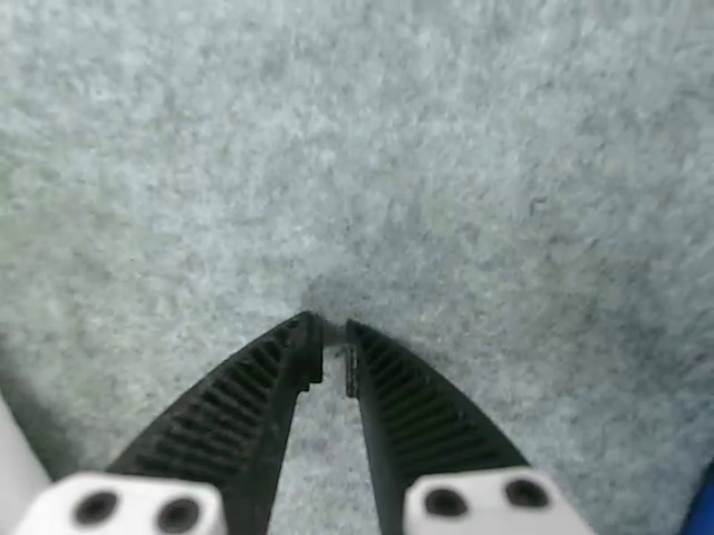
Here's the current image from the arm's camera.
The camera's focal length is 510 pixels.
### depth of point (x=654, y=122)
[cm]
9.8cm

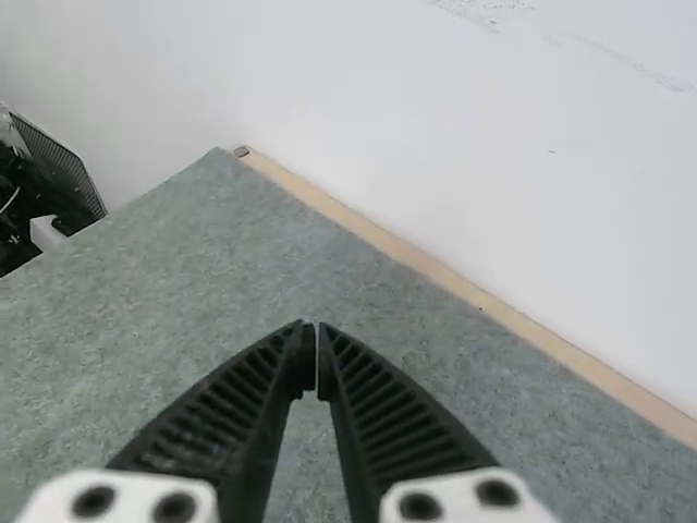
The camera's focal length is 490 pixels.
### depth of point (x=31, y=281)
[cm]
43.8cm

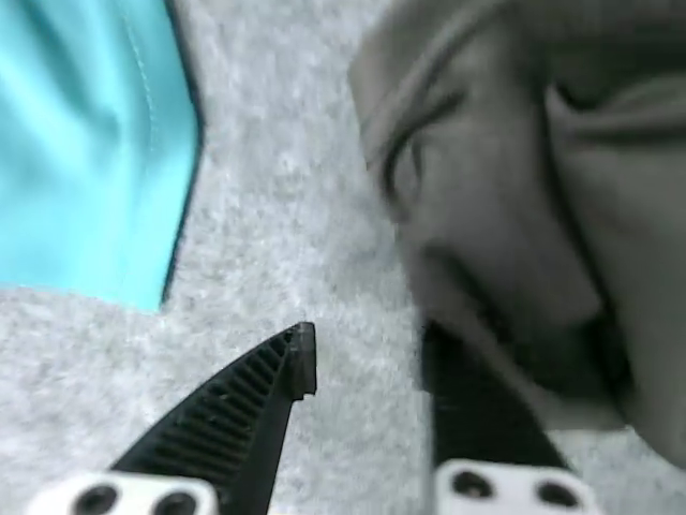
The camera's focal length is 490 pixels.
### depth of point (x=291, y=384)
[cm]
11.6cm

